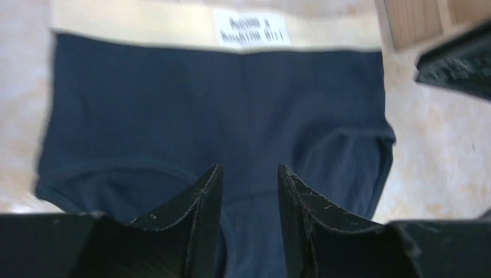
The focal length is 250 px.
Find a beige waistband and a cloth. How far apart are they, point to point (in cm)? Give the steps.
Beige waistband: pixel (159, 23), depth: about 18.7 cm
Cloth: pixel (174, 103), depth: about 18.8 cm
Gap in the image plane: about 6.2 cm
Depth gap = 18.8 - 18.7 = 0.1 cm
Straight-line distance = sqrt(gap in the image plane^2 + depth gap^2) = sqrt(6.2^2 + 0.1^2) = 6.2 cm
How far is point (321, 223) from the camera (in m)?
0.07
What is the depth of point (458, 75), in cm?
16.0
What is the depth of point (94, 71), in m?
0.17
